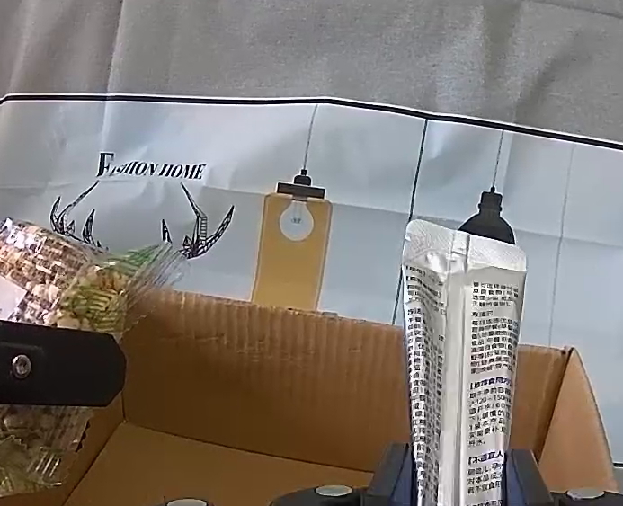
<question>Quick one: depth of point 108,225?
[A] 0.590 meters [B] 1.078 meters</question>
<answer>A</answer>
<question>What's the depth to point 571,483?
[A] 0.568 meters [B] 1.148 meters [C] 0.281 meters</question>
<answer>C</answer>
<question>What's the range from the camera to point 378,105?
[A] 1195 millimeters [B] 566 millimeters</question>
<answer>B</answer>
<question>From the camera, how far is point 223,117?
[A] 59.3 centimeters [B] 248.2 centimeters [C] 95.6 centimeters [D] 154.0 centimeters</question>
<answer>A</answer>
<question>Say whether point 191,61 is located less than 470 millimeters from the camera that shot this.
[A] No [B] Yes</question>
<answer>A</answer>
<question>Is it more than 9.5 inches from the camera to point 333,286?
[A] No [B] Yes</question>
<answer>B</answer>
